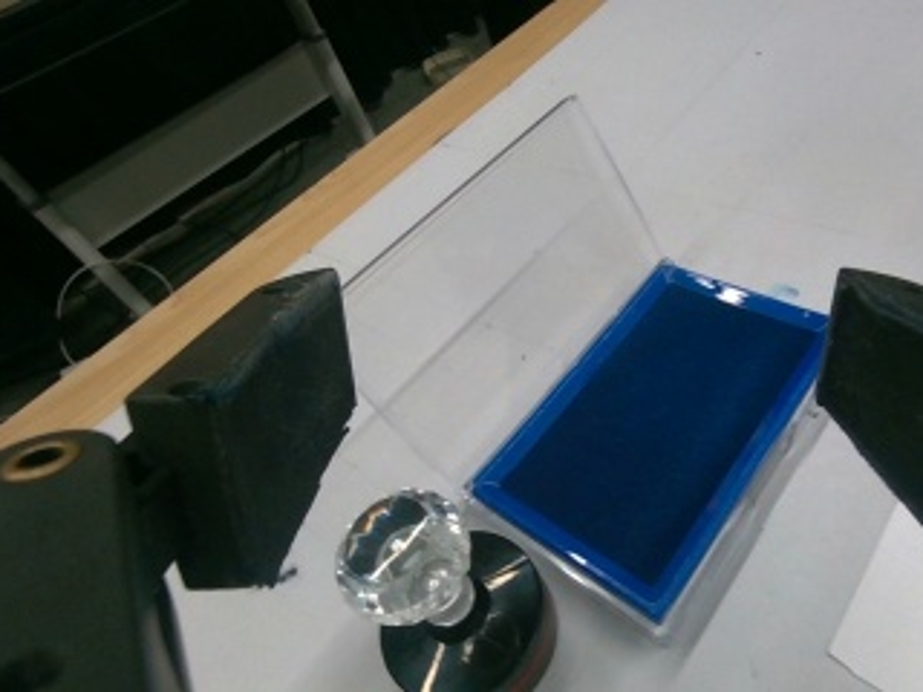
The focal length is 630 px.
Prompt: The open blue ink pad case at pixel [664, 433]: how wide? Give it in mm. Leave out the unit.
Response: 84

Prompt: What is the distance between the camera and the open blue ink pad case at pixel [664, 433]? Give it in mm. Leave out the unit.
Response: 225

